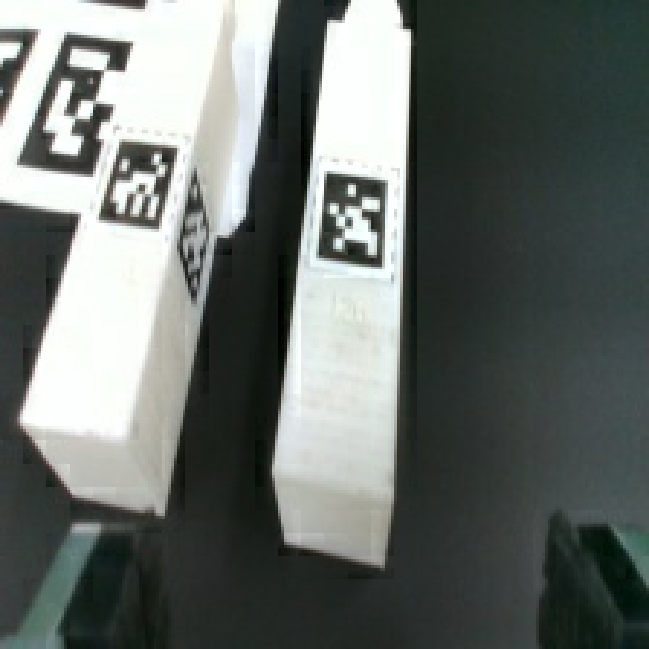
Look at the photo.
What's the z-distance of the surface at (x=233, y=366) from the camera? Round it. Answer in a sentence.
The camera is separated from the surface at (x=233, y=366) by 16 centimetres.
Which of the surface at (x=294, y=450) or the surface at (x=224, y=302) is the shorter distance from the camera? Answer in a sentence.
When the surface at (x=294, y=450) and the surface at (x=224, y=302) are compared by distance to the camera, the closer is the surface at (x=294, y=450).
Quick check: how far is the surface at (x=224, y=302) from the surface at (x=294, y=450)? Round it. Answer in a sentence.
distance from the surface at (x=224, y=302) to the surface at (x=294, y=450) is roughly 6 centimetres
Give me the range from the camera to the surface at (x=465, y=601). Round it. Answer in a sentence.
Along the camera's viewing axis, the surface at (x=465, y=601) is 13 centimetres out.
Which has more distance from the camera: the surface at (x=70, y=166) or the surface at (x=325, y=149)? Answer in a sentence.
Between the surface at (x=325, y=149) and the surface at (x=70, y=166), the object deeper in the scene is the surface at (x=70, y=166).
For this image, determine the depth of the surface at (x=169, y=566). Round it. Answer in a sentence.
The estimated depth of the surface at (x=169, y=566) from the camera is 14 centimetres.
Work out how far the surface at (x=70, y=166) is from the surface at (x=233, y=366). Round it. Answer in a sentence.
distance from the surface at (x=70, y=166) to the surface at (x=233, y=366) is roughly 9 centimetres
